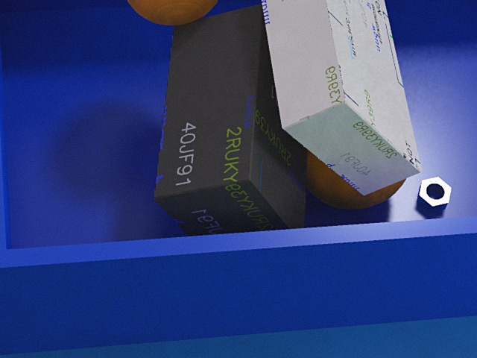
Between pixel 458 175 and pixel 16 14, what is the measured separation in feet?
1.050

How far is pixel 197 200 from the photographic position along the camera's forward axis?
76.5 cm

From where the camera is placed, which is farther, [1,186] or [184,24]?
[184,24]

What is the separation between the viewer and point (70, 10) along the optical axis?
0.941 meters

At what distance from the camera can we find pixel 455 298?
2.725 ft

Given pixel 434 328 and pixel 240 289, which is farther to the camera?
pixel 434 328

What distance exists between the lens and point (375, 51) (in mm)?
800

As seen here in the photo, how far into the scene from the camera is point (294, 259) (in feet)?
2.464

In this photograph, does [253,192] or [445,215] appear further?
[445,215]

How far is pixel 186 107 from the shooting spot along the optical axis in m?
0.792

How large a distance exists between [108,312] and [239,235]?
0.100 metres

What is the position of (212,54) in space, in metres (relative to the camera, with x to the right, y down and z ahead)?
(-0.015, -0.073, 0.806)

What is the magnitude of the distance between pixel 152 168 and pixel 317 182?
113 millimetres

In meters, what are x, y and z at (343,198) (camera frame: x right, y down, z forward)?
(0.065, 0.012, 0.844)

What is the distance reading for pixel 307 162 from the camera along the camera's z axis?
843 mm

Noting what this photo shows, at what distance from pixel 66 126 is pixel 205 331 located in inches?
6.77

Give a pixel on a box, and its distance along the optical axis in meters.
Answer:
[227, 133], 0.769 meters

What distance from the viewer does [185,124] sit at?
78.6cm
